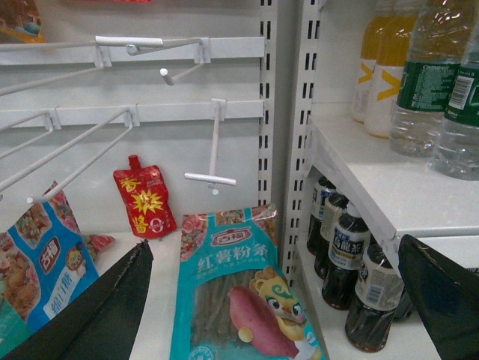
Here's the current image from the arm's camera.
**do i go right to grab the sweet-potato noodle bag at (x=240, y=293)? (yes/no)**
no

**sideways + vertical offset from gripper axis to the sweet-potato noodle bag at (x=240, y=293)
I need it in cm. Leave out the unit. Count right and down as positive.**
-1, 28

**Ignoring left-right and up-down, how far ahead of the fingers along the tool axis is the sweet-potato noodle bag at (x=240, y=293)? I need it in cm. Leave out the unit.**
22

